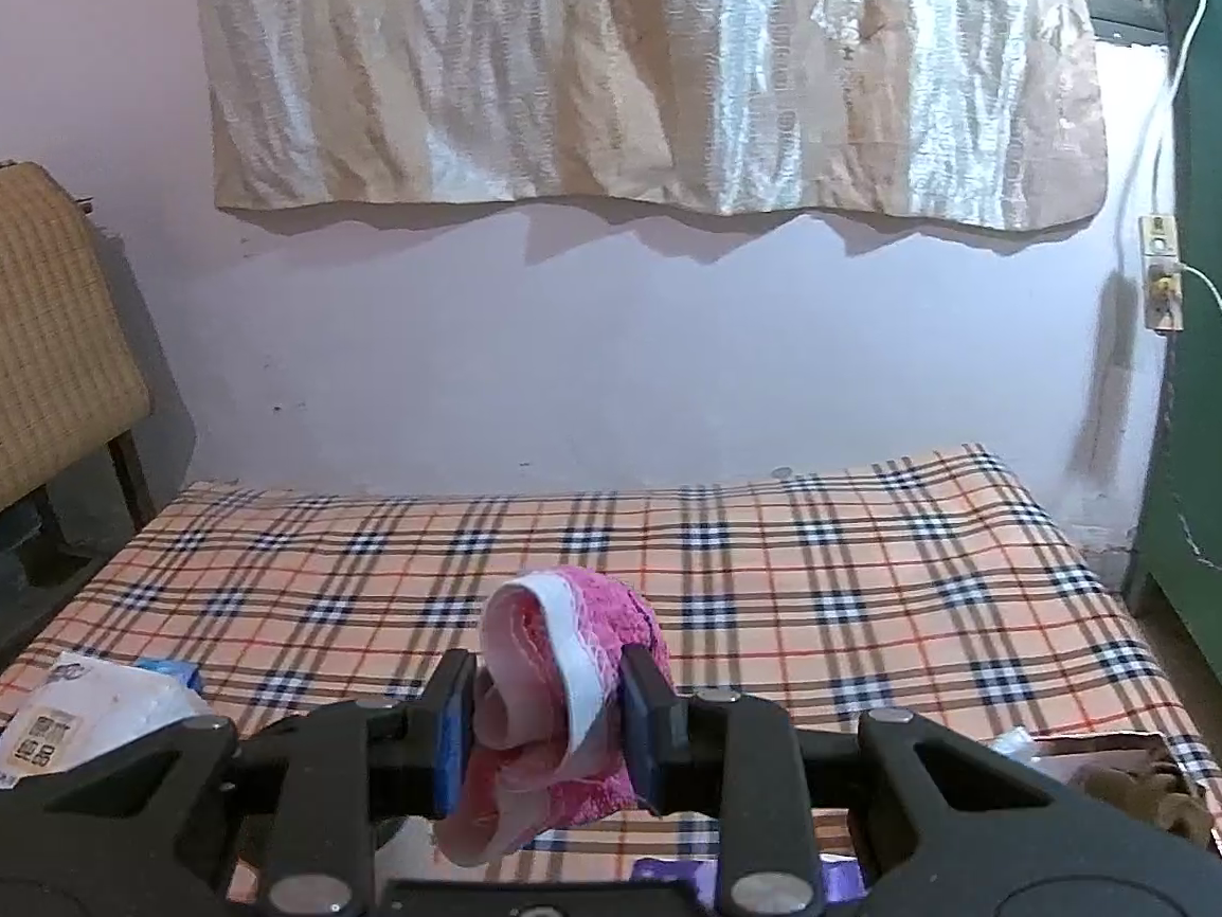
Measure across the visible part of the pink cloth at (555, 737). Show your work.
True size ≈ 4.6 cm
Edges: (534, 836), (591, 571)
Apparent size = √((591 - 534)² + (836 - 571)²) = 271 px
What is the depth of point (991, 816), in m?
0.062
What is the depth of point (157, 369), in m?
1.227
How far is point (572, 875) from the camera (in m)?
0.358
